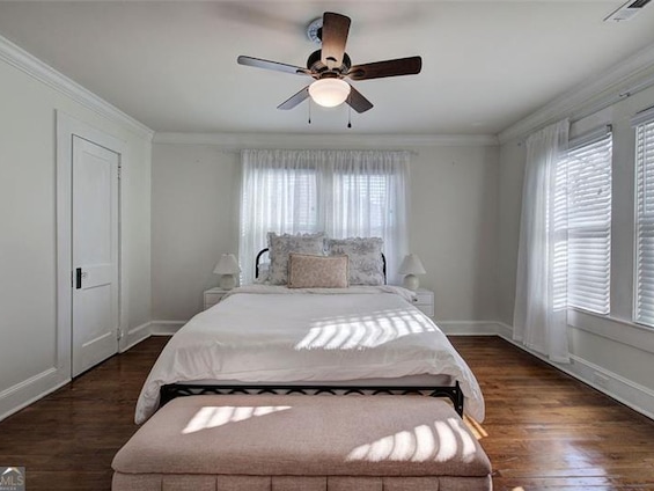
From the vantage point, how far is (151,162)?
443 cm

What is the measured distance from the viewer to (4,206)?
2362 mm

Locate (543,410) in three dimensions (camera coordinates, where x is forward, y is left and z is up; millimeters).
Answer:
(2554, -1546, -1179)

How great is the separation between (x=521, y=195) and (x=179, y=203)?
408 centimetres

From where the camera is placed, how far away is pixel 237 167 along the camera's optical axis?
4467 mm

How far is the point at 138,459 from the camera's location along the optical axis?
1.37 metres

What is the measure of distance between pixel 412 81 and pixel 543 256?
6.87 feet

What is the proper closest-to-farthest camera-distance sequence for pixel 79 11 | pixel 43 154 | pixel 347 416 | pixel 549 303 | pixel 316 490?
pixel 316 490
pixel 347 416
pixel 79 11
pixel 43 154
pixel 549 303

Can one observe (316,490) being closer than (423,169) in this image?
Yes

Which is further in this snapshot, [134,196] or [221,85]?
[134,196]

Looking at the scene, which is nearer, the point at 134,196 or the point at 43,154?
the point at 43,154

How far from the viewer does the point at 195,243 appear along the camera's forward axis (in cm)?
449

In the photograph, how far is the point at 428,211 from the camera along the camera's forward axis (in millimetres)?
4587

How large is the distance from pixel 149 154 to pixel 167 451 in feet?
12.9

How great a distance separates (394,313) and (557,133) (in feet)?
7.85

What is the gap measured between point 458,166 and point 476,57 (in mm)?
2170

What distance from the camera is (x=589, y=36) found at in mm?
2274

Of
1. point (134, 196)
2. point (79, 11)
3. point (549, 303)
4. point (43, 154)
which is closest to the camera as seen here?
point (79, 11)

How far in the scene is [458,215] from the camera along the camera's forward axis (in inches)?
181

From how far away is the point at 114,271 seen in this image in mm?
3663

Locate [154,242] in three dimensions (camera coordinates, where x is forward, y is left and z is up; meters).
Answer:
(4.47, 2.19, 0.04)

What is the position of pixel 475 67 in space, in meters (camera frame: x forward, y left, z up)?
(2.69, -1.12, 1.34)

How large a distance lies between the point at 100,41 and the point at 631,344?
14.0ft
